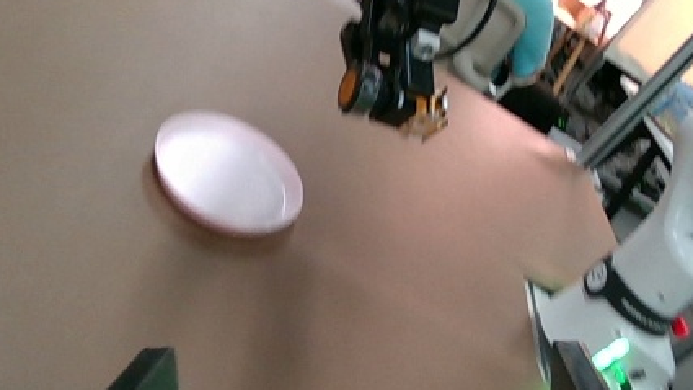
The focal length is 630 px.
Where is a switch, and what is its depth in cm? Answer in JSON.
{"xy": [366, 87], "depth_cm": 48.7}
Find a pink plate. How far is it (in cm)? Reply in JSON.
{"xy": [227, 177], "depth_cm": 77.0}
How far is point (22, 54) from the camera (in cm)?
73.6
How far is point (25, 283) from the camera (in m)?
0.530
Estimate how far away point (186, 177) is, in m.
0.728
